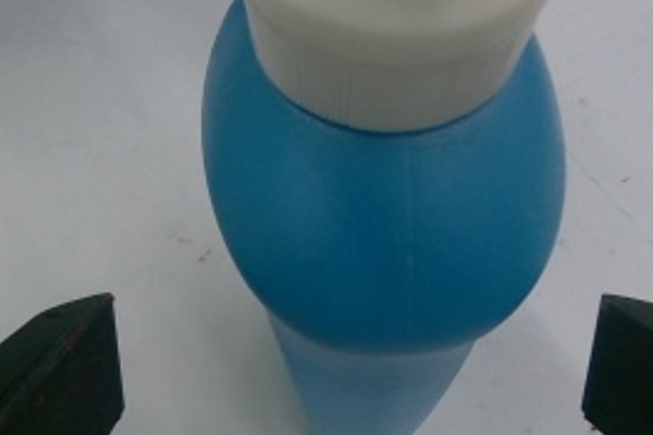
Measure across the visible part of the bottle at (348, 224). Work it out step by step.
Real size ≈ 4.6 cm
Endpoints: (219, 224), (558, 224)
Size in the image = 558 − 219 = 339 px
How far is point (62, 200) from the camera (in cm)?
26.6
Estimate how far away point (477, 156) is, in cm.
6.2
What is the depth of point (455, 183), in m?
0.06
